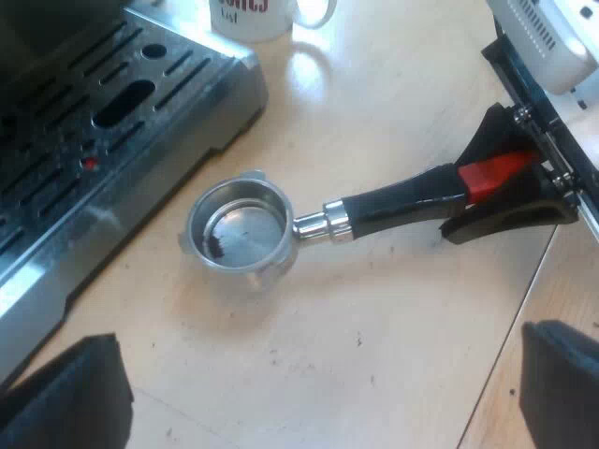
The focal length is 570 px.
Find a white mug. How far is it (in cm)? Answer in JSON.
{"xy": [248, 21], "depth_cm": 52.0}
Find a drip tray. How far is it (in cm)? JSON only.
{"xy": [109, 123], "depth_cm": 39.7}
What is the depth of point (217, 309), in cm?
38.0
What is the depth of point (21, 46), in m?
0.405
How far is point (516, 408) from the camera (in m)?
0.356
